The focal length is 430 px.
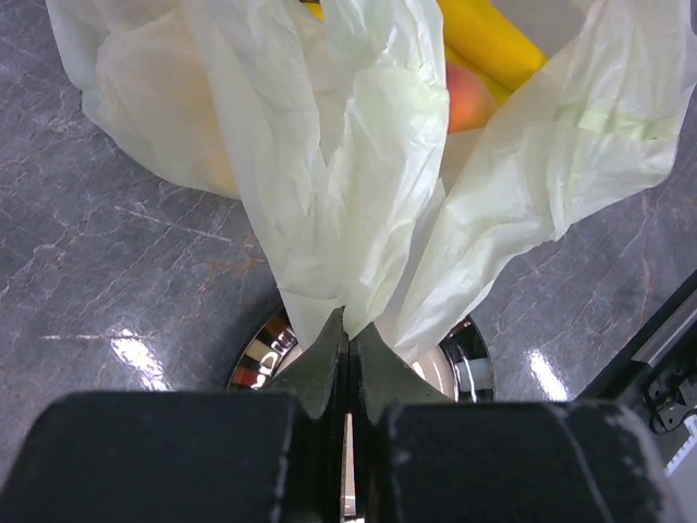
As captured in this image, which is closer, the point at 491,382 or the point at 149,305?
the point at 149,305

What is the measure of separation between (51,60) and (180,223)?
0.409ft

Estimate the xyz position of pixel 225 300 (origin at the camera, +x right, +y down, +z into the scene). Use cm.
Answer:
(-9.2, 2.6, 30.4)

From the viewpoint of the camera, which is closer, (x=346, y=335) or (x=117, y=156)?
(x=346, y=335)

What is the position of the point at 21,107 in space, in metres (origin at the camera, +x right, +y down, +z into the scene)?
(-0.204, -0.095, 0.258)

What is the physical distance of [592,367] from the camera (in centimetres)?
43.5

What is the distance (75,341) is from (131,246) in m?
0.069

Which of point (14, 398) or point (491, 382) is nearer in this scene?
point (14, 398)

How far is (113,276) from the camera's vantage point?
0.279 meters

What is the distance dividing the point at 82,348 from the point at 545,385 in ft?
1.287

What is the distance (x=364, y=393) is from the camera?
3.01 inches

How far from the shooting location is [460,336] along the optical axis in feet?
1.145

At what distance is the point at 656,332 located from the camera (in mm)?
469

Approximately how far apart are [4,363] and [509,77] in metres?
0.397

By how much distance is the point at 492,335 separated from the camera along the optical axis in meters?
0.388

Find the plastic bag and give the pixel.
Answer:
(359, 196)

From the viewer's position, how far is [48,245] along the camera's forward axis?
0.265m

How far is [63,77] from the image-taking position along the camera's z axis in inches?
10.46
